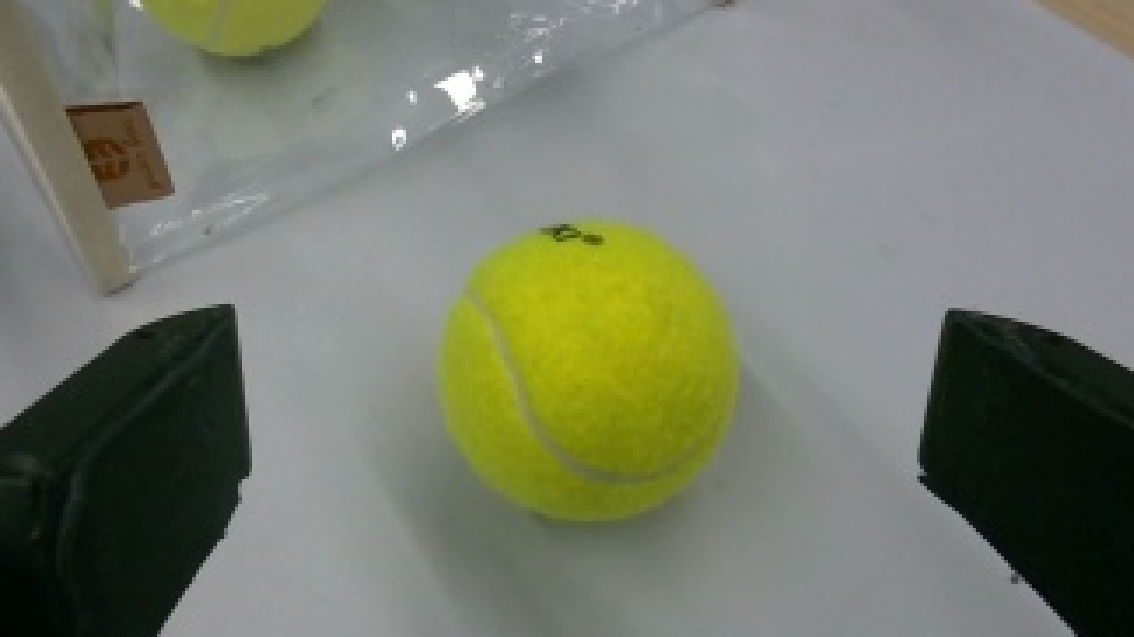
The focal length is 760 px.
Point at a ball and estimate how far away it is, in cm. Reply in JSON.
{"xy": [586, 369], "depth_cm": 14.2}
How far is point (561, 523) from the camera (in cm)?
18.8
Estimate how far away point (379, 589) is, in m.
0.179
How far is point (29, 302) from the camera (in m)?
0.222
